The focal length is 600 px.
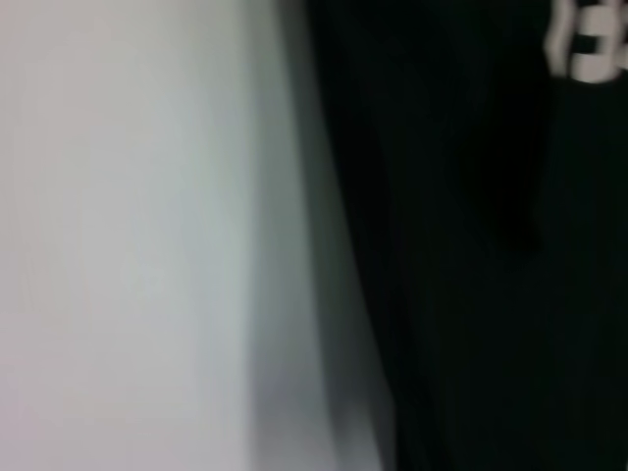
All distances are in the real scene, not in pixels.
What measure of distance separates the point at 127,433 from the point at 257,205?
73 millimetres

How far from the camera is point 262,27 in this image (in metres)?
0.184

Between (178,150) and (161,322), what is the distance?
0.156 ft

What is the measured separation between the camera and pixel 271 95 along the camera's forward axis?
0.610ft

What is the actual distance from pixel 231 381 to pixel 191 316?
0.023m

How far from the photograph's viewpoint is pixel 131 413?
158 millimetres

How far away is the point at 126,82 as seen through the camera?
15.9cm

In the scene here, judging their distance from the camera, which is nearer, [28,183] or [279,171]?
[28,183]

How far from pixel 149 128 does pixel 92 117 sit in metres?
0.015

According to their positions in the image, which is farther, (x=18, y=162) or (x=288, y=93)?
(x=288, y=93)

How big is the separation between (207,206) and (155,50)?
1.75 inches

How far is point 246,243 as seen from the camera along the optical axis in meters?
0.179

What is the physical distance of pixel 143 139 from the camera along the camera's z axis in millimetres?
161

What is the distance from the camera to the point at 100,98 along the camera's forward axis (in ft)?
0.511

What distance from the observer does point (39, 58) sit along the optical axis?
14.8 centimetres

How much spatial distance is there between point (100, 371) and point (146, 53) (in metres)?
0.085

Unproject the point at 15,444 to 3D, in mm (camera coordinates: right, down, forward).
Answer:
(-69, 49, 142)

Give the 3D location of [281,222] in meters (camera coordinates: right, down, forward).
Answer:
(-0.008, -0.005, 0.187)

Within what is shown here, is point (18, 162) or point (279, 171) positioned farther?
point (279, 171)

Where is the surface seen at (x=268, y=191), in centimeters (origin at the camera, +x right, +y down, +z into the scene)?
(-1.2, -1.4, 18.4)

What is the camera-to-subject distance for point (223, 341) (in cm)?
17.3
